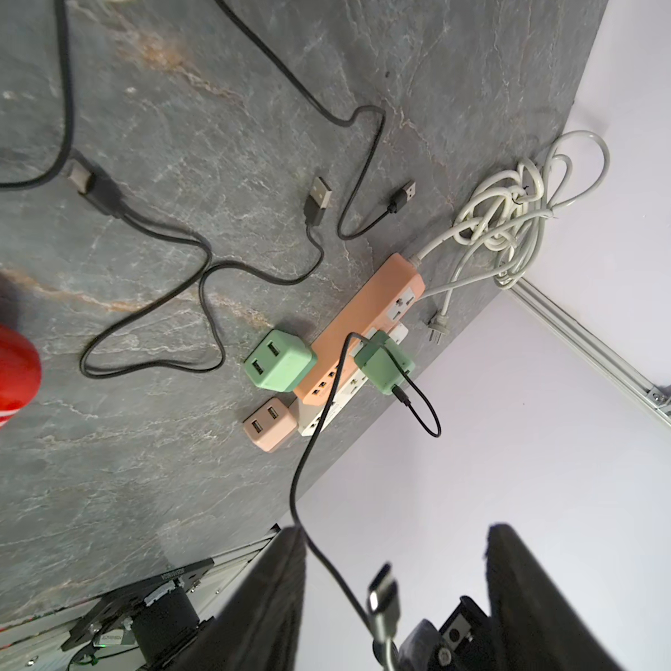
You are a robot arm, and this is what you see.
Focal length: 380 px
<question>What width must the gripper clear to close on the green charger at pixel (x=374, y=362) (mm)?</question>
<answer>About 51 millimeters.</answer>
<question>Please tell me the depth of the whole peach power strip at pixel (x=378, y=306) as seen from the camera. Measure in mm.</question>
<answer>About 351 millimeters.</answer>
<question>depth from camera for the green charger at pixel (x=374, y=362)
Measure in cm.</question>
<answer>About 36.2 centimeters.</answer>
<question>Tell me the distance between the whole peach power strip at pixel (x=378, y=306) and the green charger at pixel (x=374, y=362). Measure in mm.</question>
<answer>About 51 millimeters.</answer>
